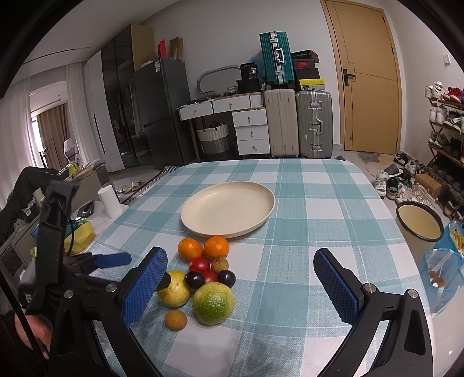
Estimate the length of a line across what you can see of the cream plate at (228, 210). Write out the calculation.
Physical size ≈ 19.9 cm
Opposite edges: (181, 218), (275, 201)
Apparent size = √((275 − 181)² + (218 − 201)²) = 96 px
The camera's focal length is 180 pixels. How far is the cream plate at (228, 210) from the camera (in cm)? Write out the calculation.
Depth = focal length × physical size / apparent size = 180 × 19.9 / 96 = 37.3 cm
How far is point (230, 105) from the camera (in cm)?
167.9
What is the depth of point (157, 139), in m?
2.104
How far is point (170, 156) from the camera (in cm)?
221.4
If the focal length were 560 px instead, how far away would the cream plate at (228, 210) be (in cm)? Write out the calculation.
Depth = focal length × physical size / apparent size = 560 × 19.9 / 96 = 116.1 cm
